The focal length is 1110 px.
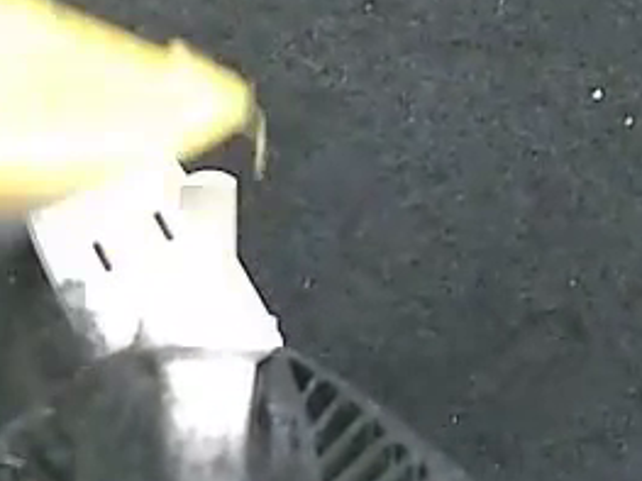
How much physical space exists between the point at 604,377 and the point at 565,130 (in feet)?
0.17

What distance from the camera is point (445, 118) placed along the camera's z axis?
229 millimetres

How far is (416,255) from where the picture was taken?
0.728 feet

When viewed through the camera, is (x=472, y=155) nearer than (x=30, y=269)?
No

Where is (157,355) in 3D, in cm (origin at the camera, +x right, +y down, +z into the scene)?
(-1.7, 1.2, 11.4)

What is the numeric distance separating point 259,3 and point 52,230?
0.07m

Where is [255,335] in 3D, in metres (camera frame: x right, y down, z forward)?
(-0.007, 0.010, 0.117)

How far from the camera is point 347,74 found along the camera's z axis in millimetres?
226

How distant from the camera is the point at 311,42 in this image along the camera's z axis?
225 mm

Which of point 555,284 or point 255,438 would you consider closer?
point 255,438

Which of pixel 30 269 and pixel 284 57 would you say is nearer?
pixel 30 269

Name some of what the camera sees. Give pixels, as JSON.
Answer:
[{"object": "white socket", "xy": [142, 264]}]

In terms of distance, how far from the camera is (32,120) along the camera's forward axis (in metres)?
0.09

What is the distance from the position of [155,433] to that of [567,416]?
0.13m

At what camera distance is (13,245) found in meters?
0.20

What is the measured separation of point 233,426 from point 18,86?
4.1cm

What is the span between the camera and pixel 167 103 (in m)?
0.12

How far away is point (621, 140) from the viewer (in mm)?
239
